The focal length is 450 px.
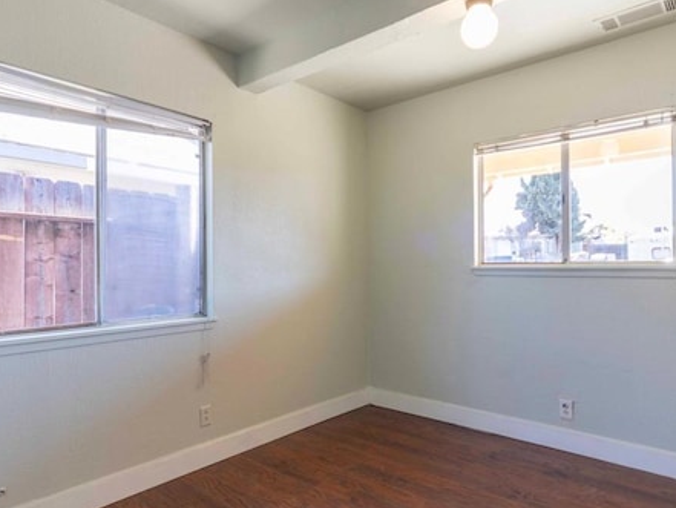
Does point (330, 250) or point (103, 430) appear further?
point (330, 250)

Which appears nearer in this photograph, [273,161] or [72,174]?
[72,174]

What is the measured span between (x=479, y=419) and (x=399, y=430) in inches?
22.8

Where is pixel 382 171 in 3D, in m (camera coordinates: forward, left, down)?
(3.83, -0.38, -0.70)

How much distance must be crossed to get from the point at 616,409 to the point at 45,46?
3.60 m

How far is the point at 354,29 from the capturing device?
2.31 m

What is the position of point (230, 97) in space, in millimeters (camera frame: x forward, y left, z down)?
(2876, 681, -989)

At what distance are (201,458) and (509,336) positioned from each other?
2.14 meters

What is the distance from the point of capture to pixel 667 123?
256 centimetres

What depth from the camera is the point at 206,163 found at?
277 centimetres

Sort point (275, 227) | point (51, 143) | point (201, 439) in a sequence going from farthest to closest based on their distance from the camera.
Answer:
point (275, 227), point (201, 439), point (51, 143)

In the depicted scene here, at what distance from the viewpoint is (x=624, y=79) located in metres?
2.66

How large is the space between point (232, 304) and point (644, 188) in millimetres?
2583

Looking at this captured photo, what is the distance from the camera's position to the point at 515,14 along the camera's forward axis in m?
2.40

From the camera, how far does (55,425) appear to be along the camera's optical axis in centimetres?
208

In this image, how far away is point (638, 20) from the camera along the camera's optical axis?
246 centimetres

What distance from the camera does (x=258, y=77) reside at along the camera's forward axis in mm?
2792

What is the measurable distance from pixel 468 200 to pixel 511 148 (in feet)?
1.50

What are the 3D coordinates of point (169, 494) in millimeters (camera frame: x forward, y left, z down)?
(2316, 883, 1261)

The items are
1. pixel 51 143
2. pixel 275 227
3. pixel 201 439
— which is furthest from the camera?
pixel 275 227

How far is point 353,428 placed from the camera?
3252 mm

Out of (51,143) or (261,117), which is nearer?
(51,143)

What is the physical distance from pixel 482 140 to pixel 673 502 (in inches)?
94.3
